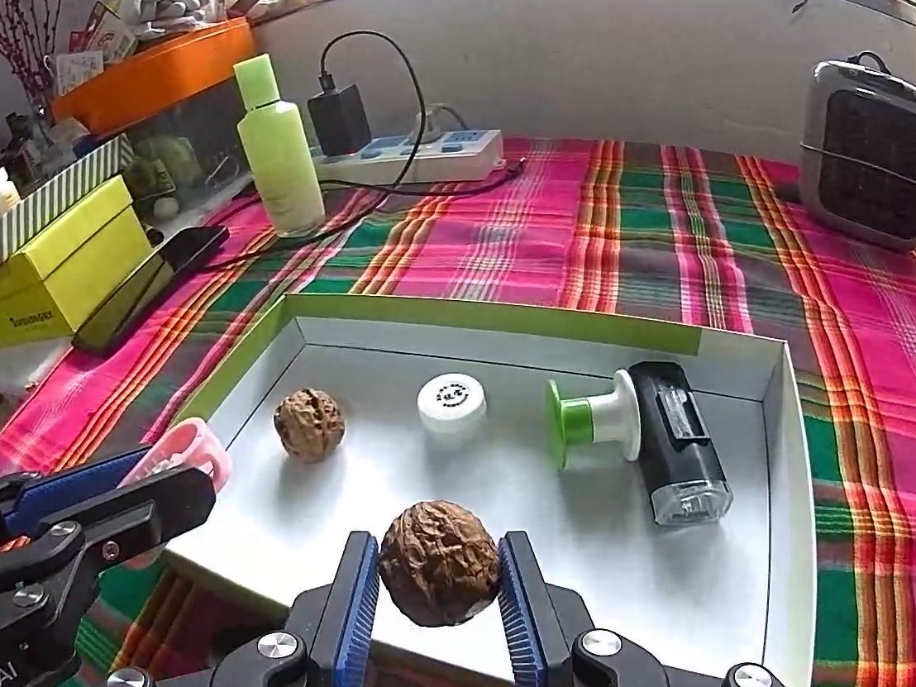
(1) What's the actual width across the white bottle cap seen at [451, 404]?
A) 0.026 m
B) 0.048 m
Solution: A
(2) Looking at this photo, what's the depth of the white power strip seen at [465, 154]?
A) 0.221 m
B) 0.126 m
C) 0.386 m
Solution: C
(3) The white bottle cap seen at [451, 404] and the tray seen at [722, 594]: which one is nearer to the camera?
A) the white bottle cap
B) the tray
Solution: B
